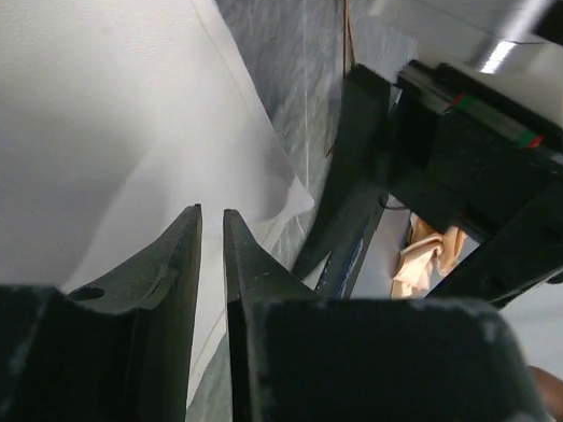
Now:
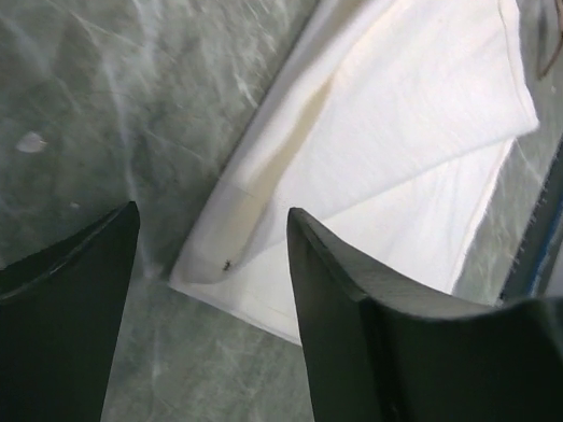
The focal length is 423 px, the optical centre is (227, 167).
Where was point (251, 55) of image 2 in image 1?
out of view
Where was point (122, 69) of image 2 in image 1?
out of view
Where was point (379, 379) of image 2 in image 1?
on the gripper
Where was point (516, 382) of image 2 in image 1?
on the gripper
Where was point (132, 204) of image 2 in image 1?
moved
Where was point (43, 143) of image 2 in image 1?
out of view
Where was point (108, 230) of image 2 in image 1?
on the gripper
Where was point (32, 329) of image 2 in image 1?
on the gripper
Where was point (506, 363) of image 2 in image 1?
on the gripper
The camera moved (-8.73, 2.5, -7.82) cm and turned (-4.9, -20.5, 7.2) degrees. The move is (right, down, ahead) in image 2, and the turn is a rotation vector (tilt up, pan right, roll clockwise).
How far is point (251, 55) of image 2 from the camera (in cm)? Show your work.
Same point in image 1: out of view, so can't triangulate
Depth ≈ 17.9 cm
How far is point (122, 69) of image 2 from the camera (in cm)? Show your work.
Same point in image 1: out of view, so can't triangulate
Depth ≈ 14.5 cm
